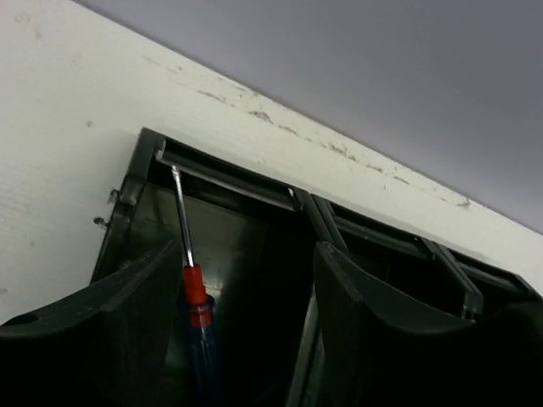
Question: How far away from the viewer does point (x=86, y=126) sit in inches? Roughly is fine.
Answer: 9 inches

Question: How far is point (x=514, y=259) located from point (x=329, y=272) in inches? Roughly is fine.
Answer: 15 inches

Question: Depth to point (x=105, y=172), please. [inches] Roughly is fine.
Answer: 9 inches

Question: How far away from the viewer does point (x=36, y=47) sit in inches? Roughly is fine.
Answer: 9 inches

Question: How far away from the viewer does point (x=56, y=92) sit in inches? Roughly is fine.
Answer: 9 inches

